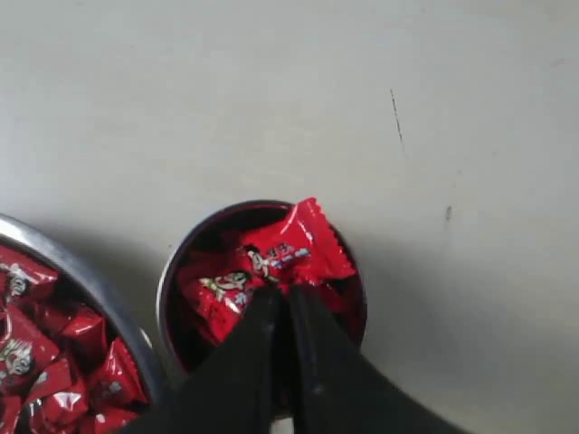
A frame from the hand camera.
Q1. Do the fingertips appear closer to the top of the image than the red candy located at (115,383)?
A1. yes

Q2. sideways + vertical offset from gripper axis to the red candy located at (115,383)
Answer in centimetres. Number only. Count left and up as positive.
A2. 7.1, -6.6

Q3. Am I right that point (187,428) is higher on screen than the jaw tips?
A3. no

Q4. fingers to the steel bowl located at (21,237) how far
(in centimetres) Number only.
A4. 12.1

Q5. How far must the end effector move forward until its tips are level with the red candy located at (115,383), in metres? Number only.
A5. 0.048

